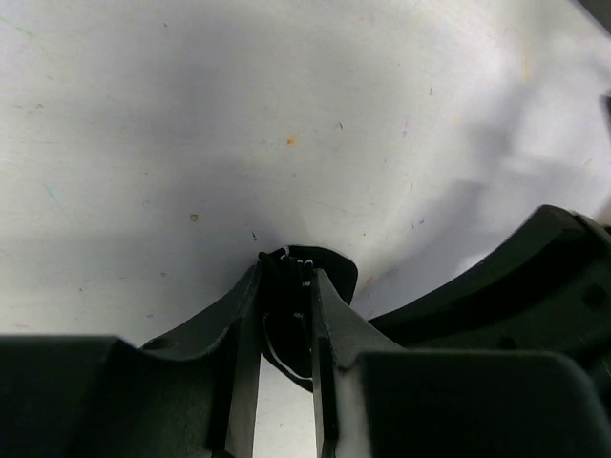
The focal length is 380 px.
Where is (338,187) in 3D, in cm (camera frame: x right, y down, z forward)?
(1.4, -1.8, 15.7)

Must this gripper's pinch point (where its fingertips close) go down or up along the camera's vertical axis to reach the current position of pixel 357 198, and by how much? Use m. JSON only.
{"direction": "up", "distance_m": 0.032}

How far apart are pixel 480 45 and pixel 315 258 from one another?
120 mm

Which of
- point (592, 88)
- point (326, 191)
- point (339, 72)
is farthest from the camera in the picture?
point (592, 88)

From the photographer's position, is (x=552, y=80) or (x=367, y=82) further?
(x=552, y=80)

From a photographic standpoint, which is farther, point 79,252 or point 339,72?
point 339,72

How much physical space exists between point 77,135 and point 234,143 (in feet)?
0.148

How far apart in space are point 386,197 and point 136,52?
11.8 cm

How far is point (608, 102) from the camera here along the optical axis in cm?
25.6

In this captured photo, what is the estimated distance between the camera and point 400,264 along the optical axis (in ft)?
0.677

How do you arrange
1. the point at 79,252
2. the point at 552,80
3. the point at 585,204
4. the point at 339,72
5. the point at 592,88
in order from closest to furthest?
the point at 79,252 → the point at 339,72 → the point at 552,80 → the point at 592,88 → the point at 585,204

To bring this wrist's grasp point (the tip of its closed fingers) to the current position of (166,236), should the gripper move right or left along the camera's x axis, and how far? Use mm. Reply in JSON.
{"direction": "left", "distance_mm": 40}

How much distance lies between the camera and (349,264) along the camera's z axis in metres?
0.181

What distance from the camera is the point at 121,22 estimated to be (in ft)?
0.305

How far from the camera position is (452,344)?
5.97 inches

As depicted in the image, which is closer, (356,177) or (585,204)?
(356,177)

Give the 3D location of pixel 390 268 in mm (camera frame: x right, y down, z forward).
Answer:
(47, 20, 203)

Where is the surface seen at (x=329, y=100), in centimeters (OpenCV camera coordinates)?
(0.9, -4.8, 13.6)

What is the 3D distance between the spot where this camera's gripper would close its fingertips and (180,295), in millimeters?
42

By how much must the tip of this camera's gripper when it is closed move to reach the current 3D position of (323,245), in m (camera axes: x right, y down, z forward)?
(0.014, -0.011, 0.018)

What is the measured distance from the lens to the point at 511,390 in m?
0.032

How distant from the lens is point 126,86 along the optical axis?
10.0cm

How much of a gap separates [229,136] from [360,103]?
0.054 m

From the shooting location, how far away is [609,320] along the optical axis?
114mm

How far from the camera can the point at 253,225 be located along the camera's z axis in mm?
142

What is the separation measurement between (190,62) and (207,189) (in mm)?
39
